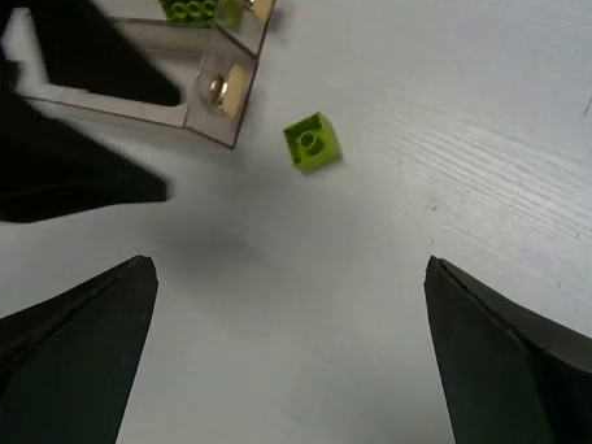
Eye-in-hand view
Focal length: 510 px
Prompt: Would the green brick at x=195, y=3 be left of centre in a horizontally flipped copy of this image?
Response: no

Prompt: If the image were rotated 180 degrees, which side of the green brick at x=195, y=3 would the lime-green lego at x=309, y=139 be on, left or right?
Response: left

